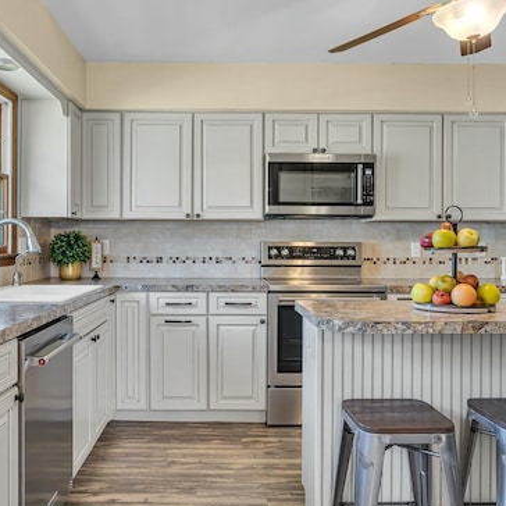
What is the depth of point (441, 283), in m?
1.905
